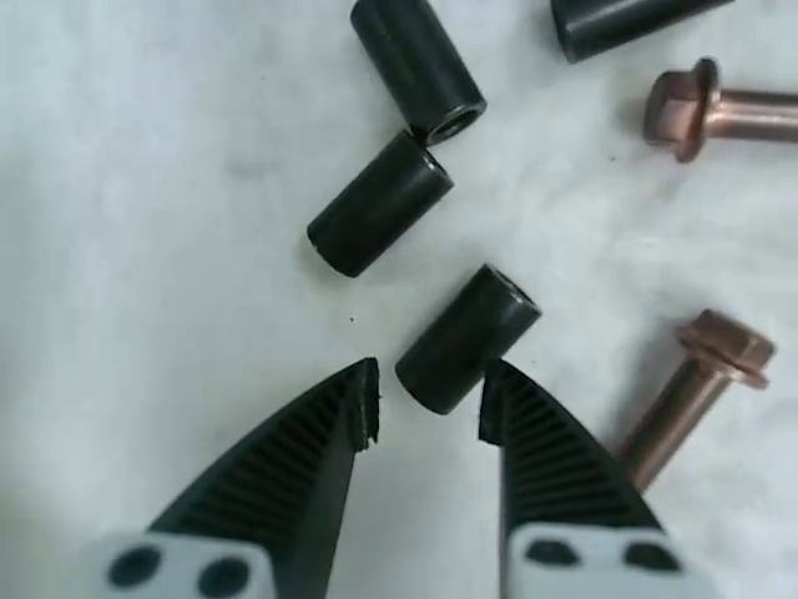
(1) Which image direction, left or right, takes a centred tool away from the copper bolt near column 700, row 374?
Solution: left
(2) Taking horizontal pixel position as a number rising toward the right, does the black sleeve near column 469, row 336 score lower than the copper bolt near column 700, row 374?
Solution: yes
